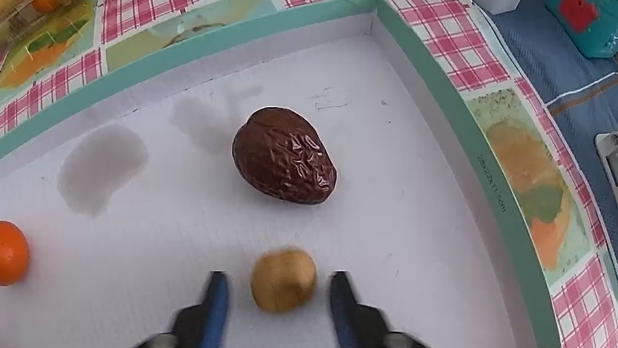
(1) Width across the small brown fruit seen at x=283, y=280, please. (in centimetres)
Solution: 2.6
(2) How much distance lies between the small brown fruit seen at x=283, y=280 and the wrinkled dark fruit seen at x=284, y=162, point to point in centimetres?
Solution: 4.5
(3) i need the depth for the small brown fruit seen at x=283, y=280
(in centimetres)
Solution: 11.9
